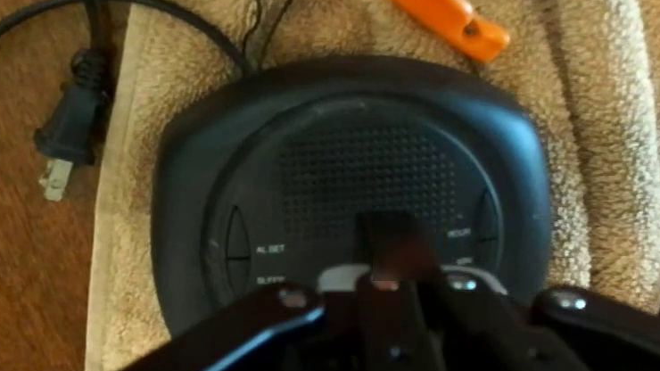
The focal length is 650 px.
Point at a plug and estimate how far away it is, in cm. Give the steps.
Position in the image: (65, 136)
Edges: (53, 200), (86, 49)
Size in pixels = sqrt((86 - 53)^2 + (200 - 49)^2) = 155 px
Physical size ≈ 5.3 cm
Depth = focal length * physical size / size in pixels = 650 * 5.3 / 155 = 22.2 cm
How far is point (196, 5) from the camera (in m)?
0.217
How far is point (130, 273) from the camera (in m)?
0.250
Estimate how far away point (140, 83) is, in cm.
22.6
